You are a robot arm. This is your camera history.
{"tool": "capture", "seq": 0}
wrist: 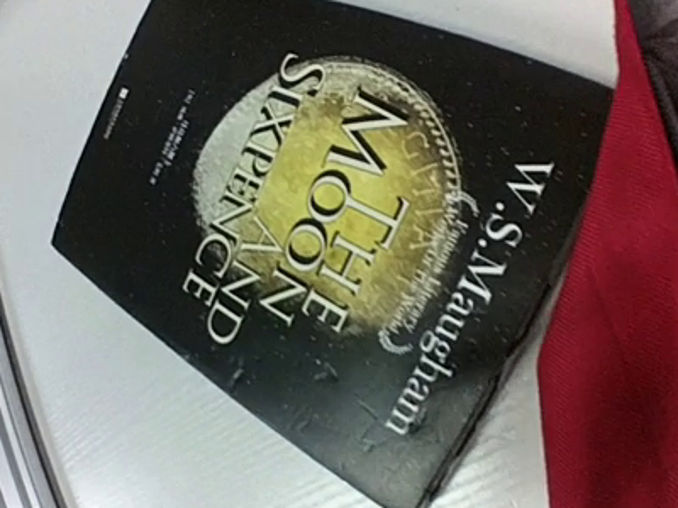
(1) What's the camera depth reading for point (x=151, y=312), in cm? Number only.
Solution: 23.2
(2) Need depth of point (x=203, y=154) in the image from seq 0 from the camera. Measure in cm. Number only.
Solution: 22.7
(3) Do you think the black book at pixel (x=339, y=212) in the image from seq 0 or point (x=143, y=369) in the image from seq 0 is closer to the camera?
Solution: black book at pixel (x=339, y=212) in the image from seq 0
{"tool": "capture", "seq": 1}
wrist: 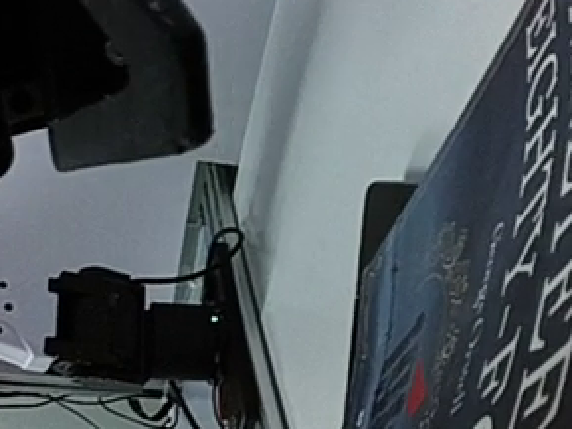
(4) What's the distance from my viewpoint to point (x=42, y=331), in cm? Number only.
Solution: 47.0
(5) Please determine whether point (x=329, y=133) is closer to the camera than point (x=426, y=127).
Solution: no
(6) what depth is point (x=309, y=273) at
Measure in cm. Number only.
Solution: 41.4
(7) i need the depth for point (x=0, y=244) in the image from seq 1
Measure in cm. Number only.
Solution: 68.7
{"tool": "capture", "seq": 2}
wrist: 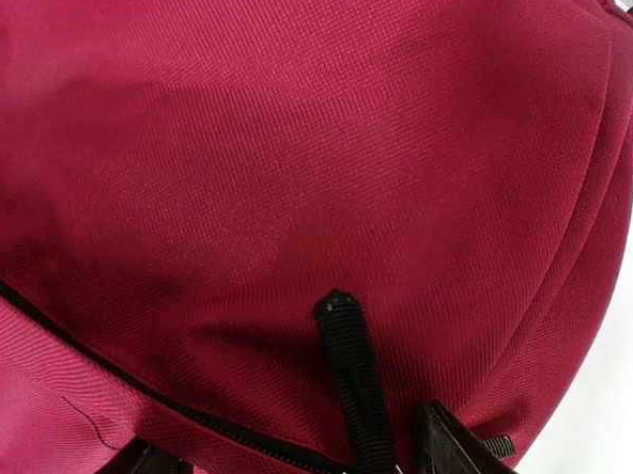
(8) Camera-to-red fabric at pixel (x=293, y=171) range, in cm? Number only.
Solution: 9.4
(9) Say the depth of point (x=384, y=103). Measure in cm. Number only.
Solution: 9.7
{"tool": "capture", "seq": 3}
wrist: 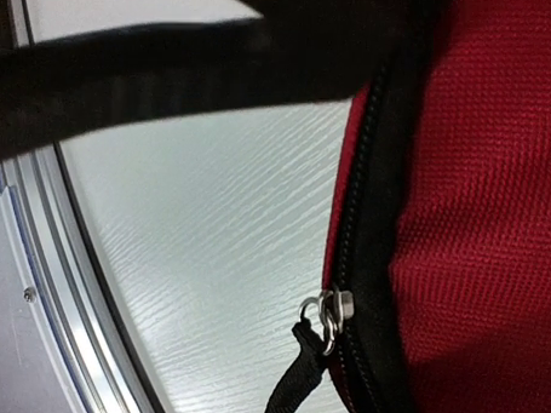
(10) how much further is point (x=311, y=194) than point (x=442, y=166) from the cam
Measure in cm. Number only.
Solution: 8.7
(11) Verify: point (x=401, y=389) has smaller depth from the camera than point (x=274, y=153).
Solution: yes
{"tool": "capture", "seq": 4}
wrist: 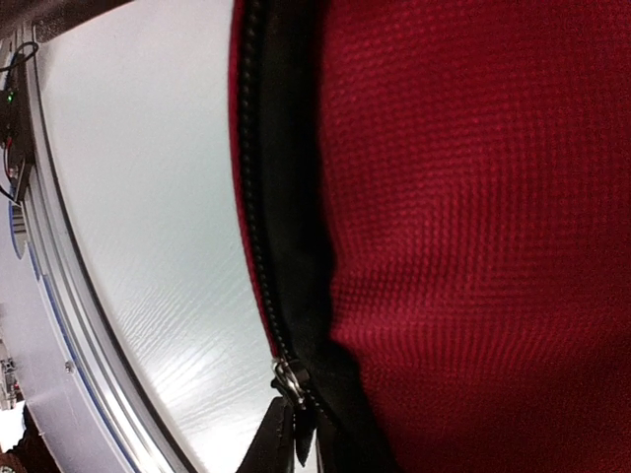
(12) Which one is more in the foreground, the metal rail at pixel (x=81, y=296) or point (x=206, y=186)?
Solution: point (x=206, y=186)
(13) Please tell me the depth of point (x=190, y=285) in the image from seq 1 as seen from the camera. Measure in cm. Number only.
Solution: 69.0
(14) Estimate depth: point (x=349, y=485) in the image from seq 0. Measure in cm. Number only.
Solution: 20.1
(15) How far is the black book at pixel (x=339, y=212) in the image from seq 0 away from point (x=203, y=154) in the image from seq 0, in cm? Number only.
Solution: 6.8
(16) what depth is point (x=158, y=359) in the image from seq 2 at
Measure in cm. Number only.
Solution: 8.4
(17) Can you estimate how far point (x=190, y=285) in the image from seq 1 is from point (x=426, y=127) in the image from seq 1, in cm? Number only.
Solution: 45.3
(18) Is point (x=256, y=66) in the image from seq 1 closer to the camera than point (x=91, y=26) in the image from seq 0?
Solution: no
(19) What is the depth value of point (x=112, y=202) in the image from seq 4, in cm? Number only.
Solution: 18.4
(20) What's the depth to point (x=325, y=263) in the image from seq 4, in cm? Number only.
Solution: 8.1
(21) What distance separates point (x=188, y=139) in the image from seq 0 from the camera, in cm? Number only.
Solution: 23.2
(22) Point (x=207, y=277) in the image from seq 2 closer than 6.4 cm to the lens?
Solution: no
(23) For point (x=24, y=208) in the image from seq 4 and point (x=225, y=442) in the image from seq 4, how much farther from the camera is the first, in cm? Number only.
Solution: 10.7
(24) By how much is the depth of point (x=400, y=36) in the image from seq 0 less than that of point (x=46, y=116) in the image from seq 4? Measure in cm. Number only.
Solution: 5.2
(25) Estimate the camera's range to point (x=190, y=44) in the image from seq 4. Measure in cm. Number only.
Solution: 14.1
